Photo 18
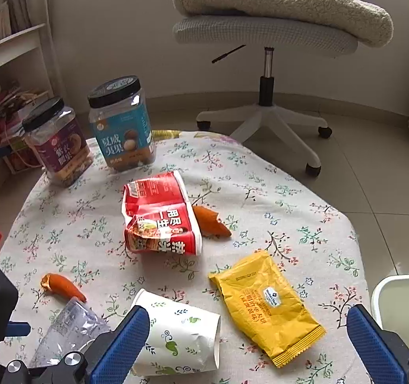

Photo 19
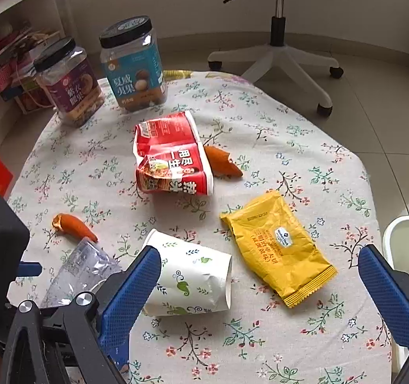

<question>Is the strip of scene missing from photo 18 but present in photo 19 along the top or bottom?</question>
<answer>bottom</answer>
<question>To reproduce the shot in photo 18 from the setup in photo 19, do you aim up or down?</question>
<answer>up</answer>
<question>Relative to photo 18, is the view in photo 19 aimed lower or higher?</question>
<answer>lower</answer>
